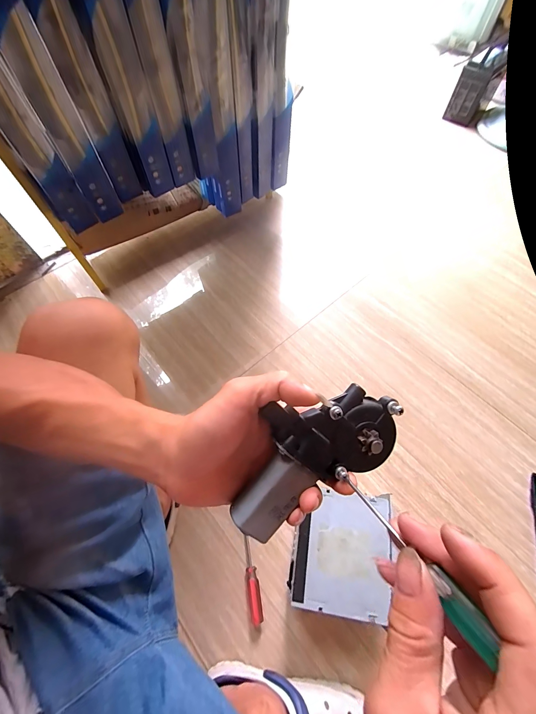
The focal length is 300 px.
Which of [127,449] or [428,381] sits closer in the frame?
[127,449]

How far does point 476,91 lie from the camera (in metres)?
1.15

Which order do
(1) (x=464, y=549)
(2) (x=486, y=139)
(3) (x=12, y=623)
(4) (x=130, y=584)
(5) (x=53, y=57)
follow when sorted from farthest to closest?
1. (2) (x=486, y=139)
2. (5) (x=53, y=57)
3. (4) (x=130, y=584)
4. (3) (x=12, y=623)
5. (1) (x=464, y=549)

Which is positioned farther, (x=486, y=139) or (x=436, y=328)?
(x=486, y=139)

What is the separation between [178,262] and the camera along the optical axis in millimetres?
934

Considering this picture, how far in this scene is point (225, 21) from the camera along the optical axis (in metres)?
0.53

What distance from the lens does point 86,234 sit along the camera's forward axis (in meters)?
0.80

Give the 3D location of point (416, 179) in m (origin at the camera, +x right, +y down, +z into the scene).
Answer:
(0.561, -0.674, 1.119)

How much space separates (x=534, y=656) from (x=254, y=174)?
0.96 meters

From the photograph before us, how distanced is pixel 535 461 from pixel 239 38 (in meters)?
1.04

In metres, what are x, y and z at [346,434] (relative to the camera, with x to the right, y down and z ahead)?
(0.060, 0.060, 0.227)

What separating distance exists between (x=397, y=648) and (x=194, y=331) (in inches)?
29.55

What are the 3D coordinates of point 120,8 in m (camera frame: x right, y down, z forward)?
(-0.211, -0.497, 0.421)

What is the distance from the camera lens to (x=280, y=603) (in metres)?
0.53

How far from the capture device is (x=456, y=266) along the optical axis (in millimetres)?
898

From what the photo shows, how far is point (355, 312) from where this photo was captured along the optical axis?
2.684ft

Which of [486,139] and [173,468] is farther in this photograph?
[486,139]

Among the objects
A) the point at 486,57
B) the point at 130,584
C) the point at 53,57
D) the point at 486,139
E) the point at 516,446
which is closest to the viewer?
the point at 130,584

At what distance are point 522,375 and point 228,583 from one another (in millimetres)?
805

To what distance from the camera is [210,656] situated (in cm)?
51.4

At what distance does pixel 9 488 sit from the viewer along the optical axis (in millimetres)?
307

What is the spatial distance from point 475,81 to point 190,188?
3.917 feet

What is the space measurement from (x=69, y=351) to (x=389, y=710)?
0.35 metres
